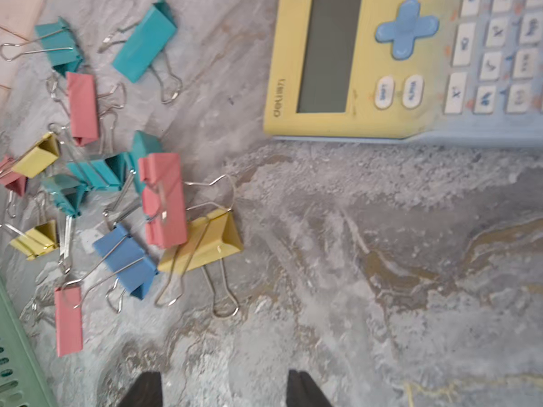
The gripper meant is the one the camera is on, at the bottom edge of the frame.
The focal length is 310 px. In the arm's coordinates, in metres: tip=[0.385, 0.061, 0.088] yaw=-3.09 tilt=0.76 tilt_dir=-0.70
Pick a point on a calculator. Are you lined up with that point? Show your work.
Calculator: at (508, 45)
Going straight down, the gripper lands at: (313, 320)
Error right in the picture ≈ 0.076 m
Error up in the picture ≈ 0.107 m
Picture right, in the arm's axes = (cos(yaw), sin(yaw)) = (cos(-3.09), sin(-3.09)) = (-0.999, -0.052)
Picture up, in the arm's axes = (-sin(yaw), cos(yaw)) = (0.052, -0.999)
Move = error right × picture right + error up × picture up = 0.076 × (-0.999, -0.052) + 0.107 × (0.052, -0.999) = (-0.070, -0.111) m
Target = tip + move = (0.385, 0.061) + (-0.070, -0.111) = (0.315, -0.050) m
Distance to move = √((-0.070)² + (-0.111)²) = 0.131 m
Lined up (within 0.02 m)? 0.131 ≥ 0.02, so no
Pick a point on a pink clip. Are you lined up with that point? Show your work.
Pink clip: at (163, 199)
Going straight down, the gripper lands at: (313, 320)
Error right in the picture ≈ -0.077 m
Error up in the picture ≈ 0.060 m
Picture right, in the arm's axes = (cos(yaw), sin(yaw)) = (cos(-3.09), sin(-3.09)) = (-0.999, -0.052)
Picture up, in the arm's axes = (-sin(yaw), cos(yaw)) = (0.052, -0.999)
Move = error right × picture right + error up × picture up = -0.077 × (-0.999, -0.052) + 0.060 × (0.052, -0.999) = (0.080, -0.056) m
Target = tip + move = (0.385, 0.061) + (0.080, -0.056) = (0.465, 0.005) m
Distance to move = √(0.080² + (-0.056)²) = 0.098 m
Lined up (within 0.02 m)? 0.098 ≥ 0.02, so no
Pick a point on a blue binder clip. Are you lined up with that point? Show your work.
Blue binder clip: at (154, 32)
Going straight down, the gripper lands at: (313, 320)
Error right in the picture ≈ -0.101 m
Error up in the picture ≈ 0.165 m
Picture right, in the arm's axes = (cos(yaw), sin(yaw)) = (cos(-3.09), sin(-3.09)) = (-0.999, -0.052)
Picture up, in the arm's axes = (-sin(yaw), cos(yaw)) = (0.052, -0.999)
Move = error right × picture right + error up × picture up = -0.101 × (-0.999, -0.052) + 0.165 × (0.052, -0.999) = (0.109, -0.160) m
Target = tip + move = (0.385, 0.061) + (0.109, -0.160) = (0.494, -0.099) m
Distance to move = √(0.109² + (-0.160)²) = 0.194 m
Lined up (within 0.02 m)? 0.194 ≥ 0.02, so no
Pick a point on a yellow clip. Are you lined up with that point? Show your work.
Yellow clip: at (42, 155)
Going straight down, the gripper lands at: (313, 320)
Error right in the picture ≈ -0.247 m
Error up in the picture ≈ 0.104 m
Picture right, in the arm's axes = (cos(yaw), sin(yaw)) = (cos(-3.09), sin(-3.09)) = (-0.999, -0.052)
Picture up, in the arm's axes = (-sin(yaw), cos(yaw)) = (0.052, -0.999)
Move = error right × picture right + error up × picture up = -0.247 × (-0.999, -0.052) + 0.104 × (0.052, -0.999) = (0.252, -0.091) m
Target = tip + move = (0.385, 0.061) + (0.252, -0.091) = (0.637, -0.030) m
Distance to move = √(0.252² + (-0.091)²) = 0.268 m
Lined up (within 0.02 m)? 0.268 ≥ 0.02, so no
